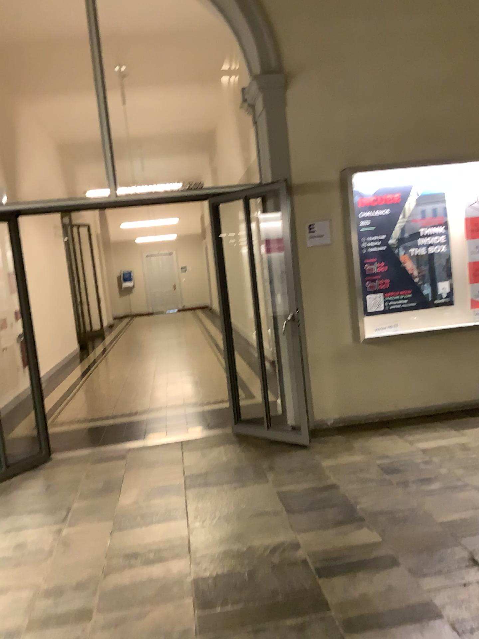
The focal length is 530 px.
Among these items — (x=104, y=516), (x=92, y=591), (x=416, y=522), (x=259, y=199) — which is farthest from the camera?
(x=259, y=199)

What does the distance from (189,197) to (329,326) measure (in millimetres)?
1649

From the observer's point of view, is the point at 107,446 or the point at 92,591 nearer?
the point at 92,591

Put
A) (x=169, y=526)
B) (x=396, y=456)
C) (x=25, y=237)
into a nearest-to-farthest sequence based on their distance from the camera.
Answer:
(x=169, y=526) → (x=396, y=456) → (x=25, y=237)

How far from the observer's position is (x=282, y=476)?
3.73 m

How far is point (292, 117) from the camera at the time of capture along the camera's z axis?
4.51 m

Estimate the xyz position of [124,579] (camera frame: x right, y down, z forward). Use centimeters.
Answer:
(-57, 133, 265)

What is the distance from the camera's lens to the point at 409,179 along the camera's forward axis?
460 cm

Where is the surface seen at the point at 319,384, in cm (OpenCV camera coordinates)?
(72, 64, 470)

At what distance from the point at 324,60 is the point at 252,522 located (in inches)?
145

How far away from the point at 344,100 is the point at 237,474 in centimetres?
320

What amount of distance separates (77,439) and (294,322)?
2.26m

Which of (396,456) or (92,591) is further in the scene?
(396,456)

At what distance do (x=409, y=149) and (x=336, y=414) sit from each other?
2411 mm

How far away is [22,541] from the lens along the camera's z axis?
3148 millimetres

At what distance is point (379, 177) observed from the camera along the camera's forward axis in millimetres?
4551

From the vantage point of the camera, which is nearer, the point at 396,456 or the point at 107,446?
the point at 396,456

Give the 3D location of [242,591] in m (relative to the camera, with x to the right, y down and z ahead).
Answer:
(0.02, 1.29, 2.46)

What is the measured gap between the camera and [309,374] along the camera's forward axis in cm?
467

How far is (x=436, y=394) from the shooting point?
4859mm

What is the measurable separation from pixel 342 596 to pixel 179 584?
774mm

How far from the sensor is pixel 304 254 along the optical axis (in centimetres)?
468

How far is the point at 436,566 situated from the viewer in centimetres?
250
